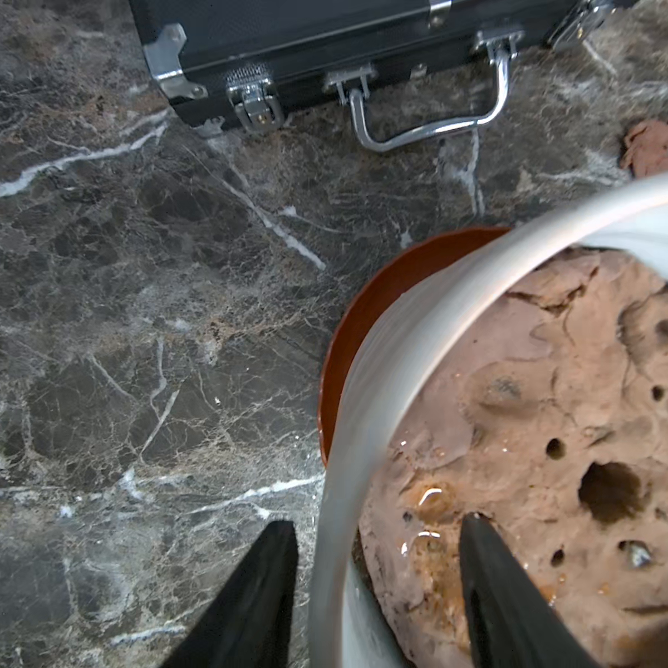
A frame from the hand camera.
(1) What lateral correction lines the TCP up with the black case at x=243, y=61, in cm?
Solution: 6.7 to the left
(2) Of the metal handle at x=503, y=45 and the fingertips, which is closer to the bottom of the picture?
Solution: the fingertips
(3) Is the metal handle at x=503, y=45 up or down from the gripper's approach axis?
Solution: up
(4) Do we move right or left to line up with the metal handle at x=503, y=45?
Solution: right
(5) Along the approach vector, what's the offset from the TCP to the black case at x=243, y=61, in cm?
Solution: 16.0
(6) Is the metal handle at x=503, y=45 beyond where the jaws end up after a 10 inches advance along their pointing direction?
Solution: no
